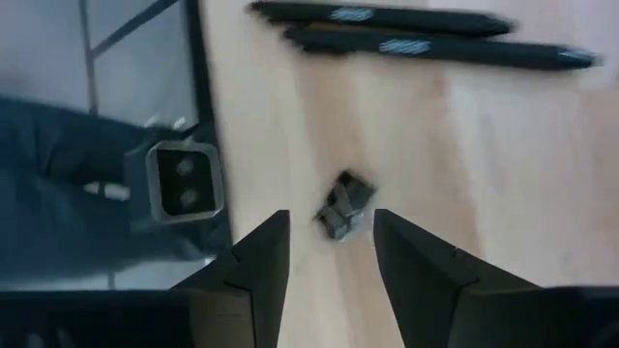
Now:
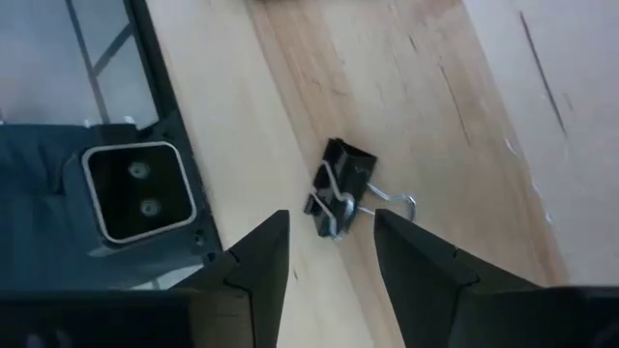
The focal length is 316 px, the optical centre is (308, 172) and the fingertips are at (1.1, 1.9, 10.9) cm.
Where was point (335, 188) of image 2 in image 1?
[343, 205]
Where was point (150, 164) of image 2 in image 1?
[194, 163]
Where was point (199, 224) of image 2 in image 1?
[217, 218]
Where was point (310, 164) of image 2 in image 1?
[325, 185]
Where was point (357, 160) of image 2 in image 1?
[363, 187]
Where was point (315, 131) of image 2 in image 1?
[331, 161]
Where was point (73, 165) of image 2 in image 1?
[136, 157]
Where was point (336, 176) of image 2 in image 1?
[348, 196]
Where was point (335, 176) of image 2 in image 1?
[348, 196]
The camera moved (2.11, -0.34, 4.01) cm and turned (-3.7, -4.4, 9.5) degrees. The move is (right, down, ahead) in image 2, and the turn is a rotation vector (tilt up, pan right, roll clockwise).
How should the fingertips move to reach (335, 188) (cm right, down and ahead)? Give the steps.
Match in image 1: (343, 205)
Lens distortion: small
Corrected for the turn = (343, 205) rotated by (3.7, 4.4, -9.5) degrees = (371, 177)
Disparity in x = 371 - 335 = 36 px
Pixels from centre = 371 - 308 = 63 px
Depth = (focal length * move right - pixels from centre * move ahead) / disparity = (316 * 2.11 - 63 * 4.01) / 36 = (666.76 - 252.63) / 36 = 414.13 / 36 = 11.5 cm
Right of the camera = (x - centre x) * depth / focal length = (335 - 308) * 11.5 / 316 = 1.0 cm
Down from the camera = (y - centre y) * depth / focal length = (188 - 172) * 11.5 / 316 = 0.6 cm
From the fingertips = (right, down, depth) - fingertips = (1.0, 0.6, 11.5) - (1.1, 1.9, 10.9) = (-0.1, -1.3, 0.6) cm
Between the fingers? maybe
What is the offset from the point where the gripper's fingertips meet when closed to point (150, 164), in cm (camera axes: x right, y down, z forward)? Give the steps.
Match in image 1: (194, 163)
Lens distortion: small
Corrected for the turn = (194, 163) rotated by (3.7, 4.4, -9.5) degrees = (219, 160)
Disparity in x = 219 - 150 = 69 px
Pixels from centre = 219 - 308 = -89 px
Depth = (focal length * move right - pixels from centre * move ahead) / disparity = (316 * 2.11 - (-89) * 4.01) / 69 = (666.76 - (-356.89)) / 69 = 1023.65 / 69 = 14.8 cm
Right of the camera = (x - centre x) * depth / focal length = (150 - 308) * 14.8 / 316 = -7.4 cm
Down from the camera = (y - centre y) * depth / focal length = (164 - 172) * 14.8 / 316 = -0.4 cm
From the fingertips = (right, down, depth) - fingertips = (-7.4, -0.4, 14.8) - (1.1, 1.9, 10.9) = (-8.5, -2.3, 3.9) cm
Between the fingers? no
